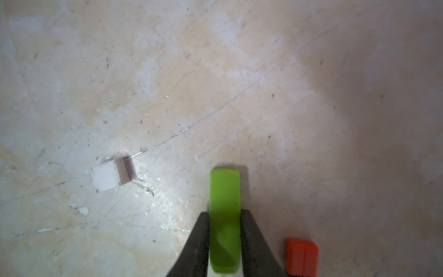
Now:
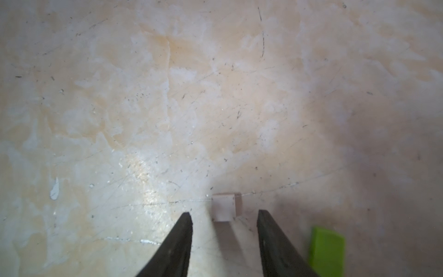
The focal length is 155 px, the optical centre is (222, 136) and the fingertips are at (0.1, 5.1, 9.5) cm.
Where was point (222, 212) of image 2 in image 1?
[104, 180]
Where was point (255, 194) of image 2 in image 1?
[145, 151]
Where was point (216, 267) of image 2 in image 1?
[121, 235]
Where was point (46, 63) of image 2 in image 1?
out of view
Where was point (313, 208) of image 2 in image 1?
[210, 150]
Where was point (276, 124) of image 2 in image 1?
[153, 62]
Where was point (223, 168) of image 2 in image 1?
[105, 132]
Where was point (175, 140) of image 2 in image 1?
[41, 114]
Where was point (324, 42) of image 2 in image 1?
out of view
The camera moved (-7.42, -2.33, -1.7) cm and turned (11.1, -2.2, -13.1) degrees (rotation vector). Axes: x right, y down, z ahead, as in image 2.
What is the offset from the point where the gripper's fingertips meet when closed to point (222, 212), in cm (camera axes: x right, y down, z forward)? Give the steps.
Same point in image 1: (104, 180)
Lens distortion: small
With the camera's turn undone = (104, 180) rotated by (-11.1, 2.2, 13.1) degrees = (96, 183)
Shift in x = 96 − 222 = -126 px
Pixels from centre = 96 − 222 = -126 px
Depth = (focal length × move right − pixels from centre × move ahead) / shift = (155 × (-7.42) − (-126) × (-1.7)) / (-126) = (-1150.1 − 214.2) / (-126) = -1364.3 / (-126) = 10.8 cm
Right of the camera ≈ 0.0 cm
Down from the camera ≈ 4.9 cm
From the fingertips = (right, down, depth) − fingertips = (0.0, 4.9, 10.8) − (0.1, 5.1, 9.5) = (-0.1, -0.2, 1.3) cm
Is that point where the fingertips would close? maybe
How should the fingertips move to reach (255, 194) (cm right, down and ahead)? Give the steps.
Same point in image 1: (145, 151)
Lens distortion: small
With the camera's turn undone = (145, 151) rotated by (-11.1, 2.2, 13.1) degrees = (145, 164)
Shift in x = 145 − 255 = -110 px
Pixels from centre = 145 − 222 = -77 px
Depth = (focal length × move right − pixels from centre × move ahead) / shift = (155 × (-7.42) − (-77) × (-1.7)) / (-110) = (-1150.1 − 130.9) / (-110) = -1281 / (-110) = 11.6 cm
Right of the camera ≈ 2.4 cm
Down from the camera ≈ 4.0 cm
From the fingertips = (right, down, depth) − fingertips = (2.4, 4.0, 11.6) − (0.1, 5.1, 9.5) = (2.3, -1.1, 2.1) cm
Is that point where the fingertips would close? no
